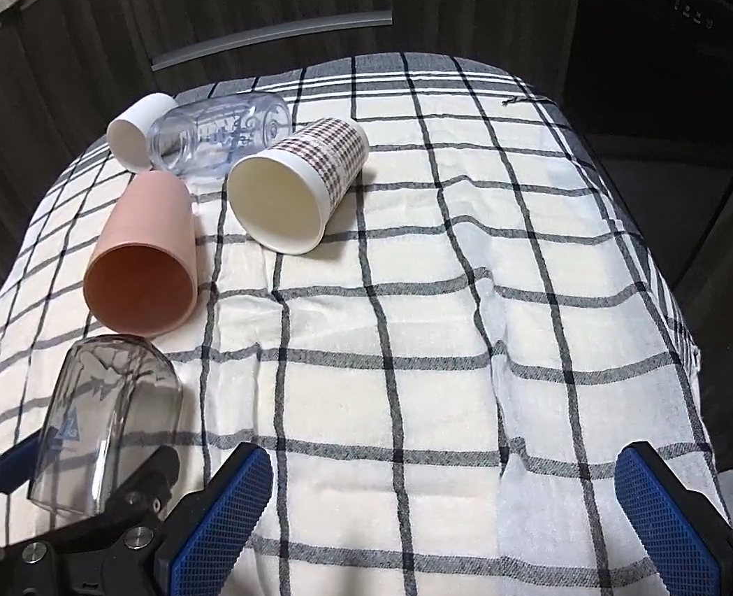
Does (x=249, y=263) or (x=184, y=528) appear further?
(x=249, y=263)

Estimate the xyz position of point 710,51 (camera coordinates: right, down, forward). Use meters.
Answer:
(0.406, -0.326, 0.342)

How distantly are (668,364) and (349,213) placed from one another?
0.225 m

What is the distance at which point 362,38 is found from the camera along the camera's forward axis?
845mm

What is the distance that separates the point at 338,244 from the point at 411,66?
301 millimetres

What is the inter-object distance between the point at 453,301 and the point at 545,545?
5.53 inches

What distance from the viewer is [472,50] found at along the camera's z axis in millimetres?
854

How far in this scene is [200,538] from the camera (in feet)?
0.242

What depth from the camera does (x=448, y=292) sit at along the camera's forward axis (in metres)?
0.246

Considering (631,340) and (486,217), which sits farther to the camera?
(486,217)

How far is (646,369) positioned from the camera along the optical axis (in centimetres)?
18.2

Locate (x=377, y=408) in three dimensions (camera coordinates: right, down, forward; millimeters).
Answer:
(5, 55, 209)

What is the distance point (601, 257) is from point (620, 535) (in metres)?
0.172

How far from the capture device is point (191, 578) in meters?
0.067

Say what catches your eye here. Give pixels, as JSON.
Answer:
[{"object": "glass", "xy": [100, 425]}]

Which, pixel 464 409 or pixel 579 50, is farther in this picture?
pixel 579 50

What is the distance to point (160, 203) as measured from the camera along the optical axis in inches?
9.83

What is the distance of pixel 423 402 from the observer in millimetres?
208
